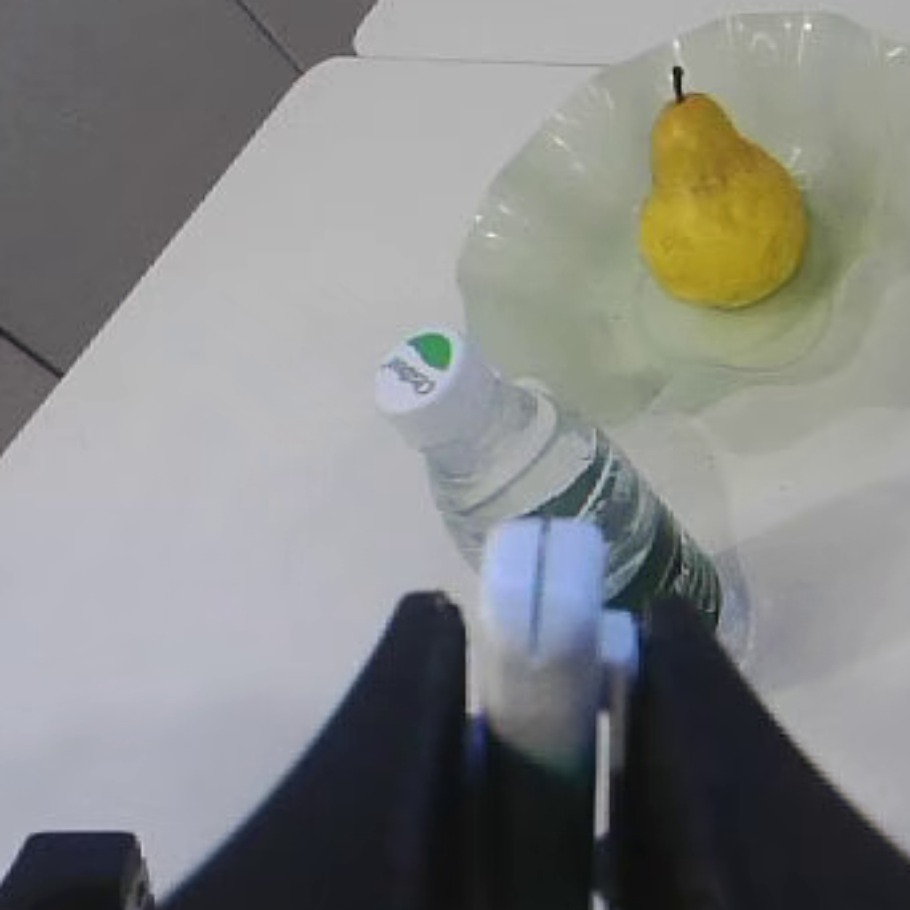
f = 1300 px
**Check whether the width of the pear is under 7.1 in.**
Yes

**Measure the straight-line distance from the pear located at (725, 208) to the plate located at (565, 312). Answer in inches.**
4.2 in

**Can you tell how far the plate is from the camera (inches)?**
23.6 in

